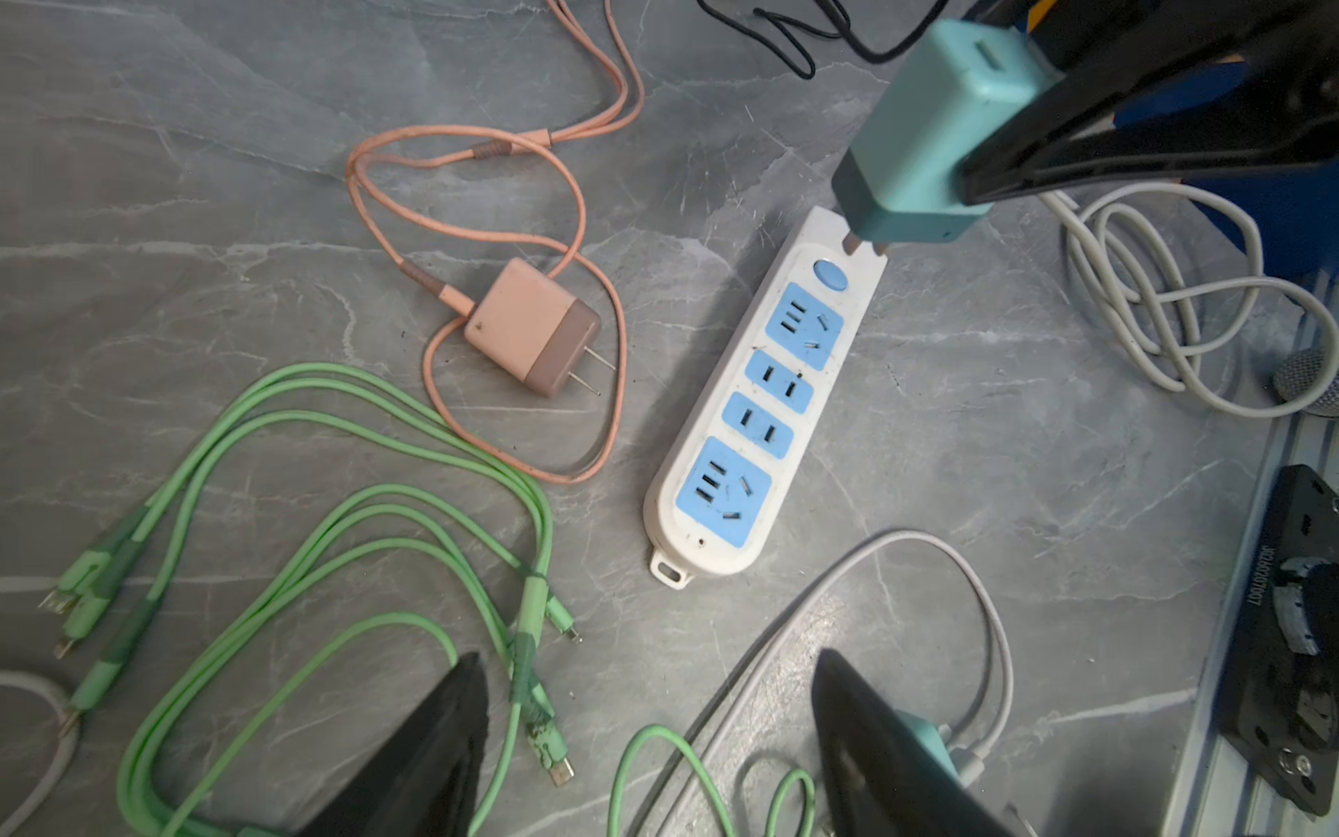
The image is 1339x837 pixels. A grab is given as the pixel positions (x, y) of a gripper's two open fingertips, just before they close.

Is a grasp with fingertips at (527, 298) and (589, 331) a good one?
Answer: No

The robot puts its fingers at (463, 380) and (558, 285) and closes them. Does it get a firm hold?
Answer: Yes

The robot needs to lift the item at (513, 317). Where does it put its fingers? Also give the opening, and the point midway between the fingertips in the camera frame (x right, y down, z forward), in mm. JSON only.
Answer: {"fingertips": [[444, 370], [596, 301]], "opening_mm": 77, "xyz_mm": [-61, -33, 219]}

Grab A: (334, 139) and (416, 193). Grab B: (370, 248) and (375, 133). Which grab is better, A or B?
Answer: A

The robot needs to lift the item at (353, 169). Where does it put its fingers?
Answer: [[346, 139], [418, 178]]

